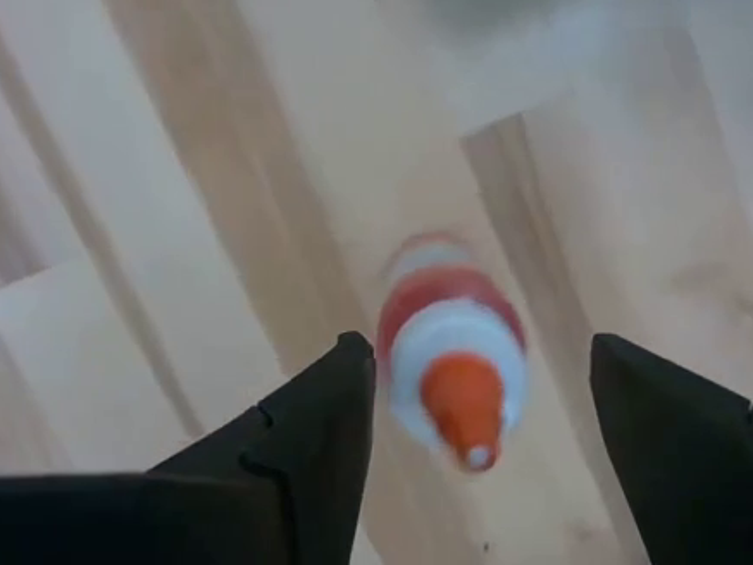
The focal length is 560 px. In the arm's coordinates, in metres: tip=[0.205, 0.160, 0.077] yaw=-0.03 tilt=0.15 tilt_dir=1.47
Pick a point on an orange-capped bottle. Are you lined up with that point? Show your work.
Orange-capped bottle: pixel (447, 333)
Going straight down, the gripper lands at: (485, 353)
Offset right in the image ~ -0.008 m
Offset up in the image ~ 0.003 m
Image right, in the arm's axes = (cos(yaw), sin(yaw)) = (cos(-0.03), sin(-0.03)) = (1.000, -0.030)
Image up, in the arm's axes = (-sin(yaw), cos(yaw)) = (0.030, 1.000)
Move = offset right * image right + offset up * image up = -0.008 * (1.000, -0.030) + 0.003 * (0.030, 1.000) = (-0.008, 0.003) m
New position = tip + move = (0.205, 0.160) + (-0.008, 0.003) = (0.197, 0.163) m
Length of the move = sqrt((-0.008)**2 + 0.003**2) = 0.009 m
Lined up (within 0.02 m)? 0.009 < 0.02, so yes
